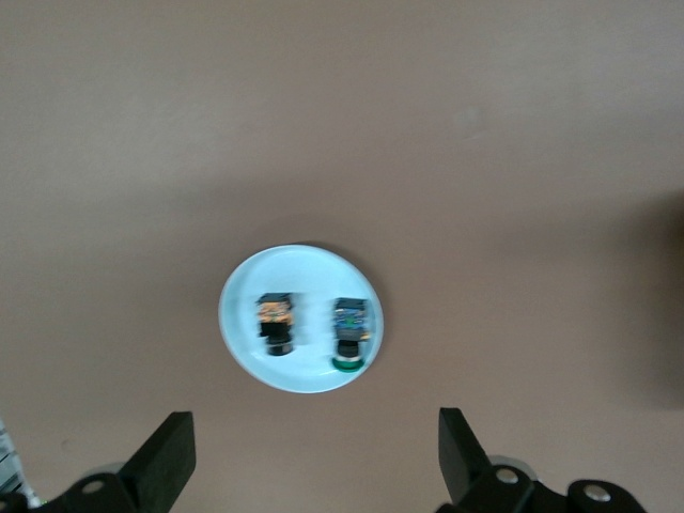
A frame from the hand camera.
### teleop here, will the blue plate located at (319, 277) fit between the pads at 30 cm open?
Yes

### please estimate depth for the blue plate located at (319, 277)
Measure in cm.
46.5 cm

